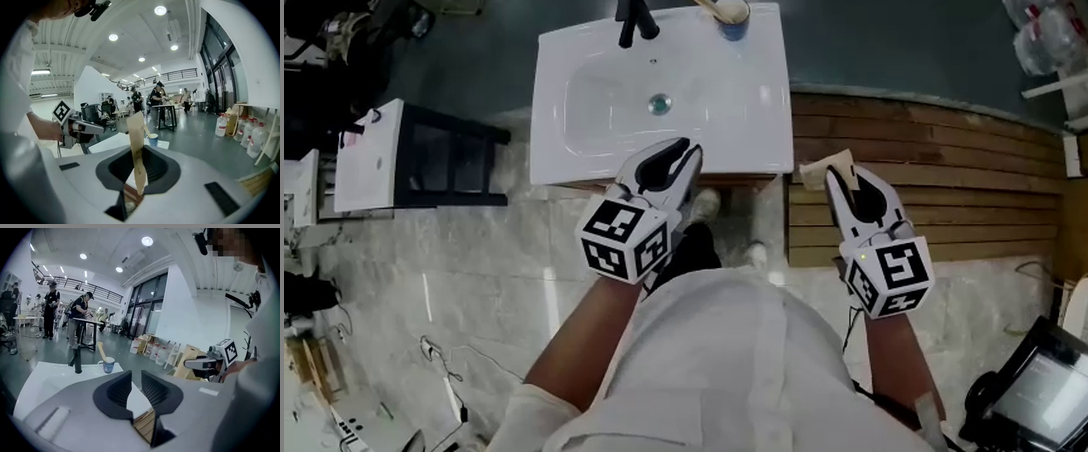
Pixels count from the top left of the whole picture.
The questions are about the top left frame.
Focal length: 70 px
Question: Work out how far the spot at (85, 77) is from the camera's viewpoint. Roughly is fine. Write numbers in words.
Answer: Two hundred sixty-one centimetres.

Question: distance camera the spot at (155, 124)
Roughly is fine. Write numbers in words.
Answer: Two hundred thirteen centimetres.

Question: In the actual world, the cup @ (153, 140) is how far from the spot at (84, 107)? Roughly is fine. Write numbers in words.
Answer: Two hundred ninety-nine centimetres.

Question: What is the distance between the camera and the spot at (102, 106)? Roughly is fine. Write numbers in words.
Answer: Two hundred forty-seven centimetres.

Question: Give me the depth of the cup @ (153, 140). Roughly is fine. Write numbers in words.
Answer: Forty-four centimetres.

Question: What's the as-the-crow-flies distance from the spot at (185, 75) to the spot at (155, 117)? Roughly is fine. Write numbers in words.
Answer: Four hundred ninety-nine centimetres.

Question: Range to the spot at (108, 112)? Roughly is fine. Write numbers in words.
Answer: Two hundred forty-five centimetres.

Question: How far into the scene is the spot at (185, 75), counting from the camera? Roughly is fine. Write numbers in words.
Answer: Four hundred thirty-seven centimetres.

